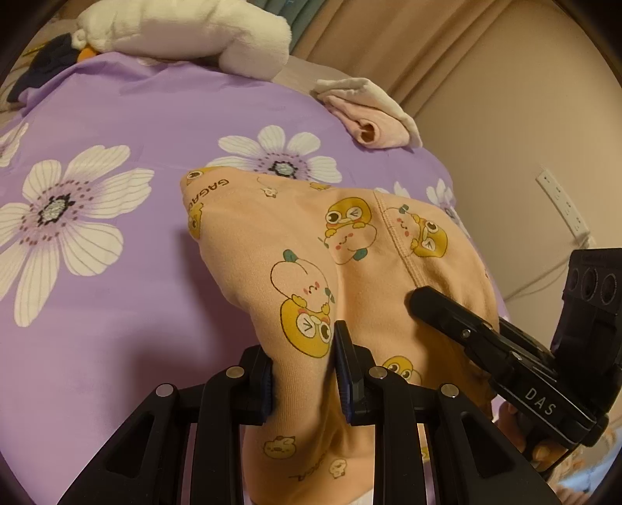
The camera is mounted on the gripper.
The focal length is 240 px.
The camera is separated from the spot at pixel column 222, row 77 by 33 centimeters.
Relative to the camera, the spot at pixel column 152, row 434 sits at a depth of 4 centimeters.
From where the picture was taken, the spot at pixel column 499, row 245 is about 86 centimeters away.
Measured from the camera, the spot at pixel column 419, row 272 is 13 centimeters away.
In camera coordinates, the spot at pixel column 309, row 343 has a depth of 9 centimeters.
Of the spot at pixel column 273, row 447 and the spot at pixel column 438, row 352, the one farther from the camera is the spot at pixel column 438, row 352.
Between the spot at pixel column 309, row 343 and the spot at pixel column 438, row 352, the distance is 8 centimeters.
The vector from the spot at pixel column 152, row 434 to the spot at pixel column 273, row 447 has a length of 5 centimeters.
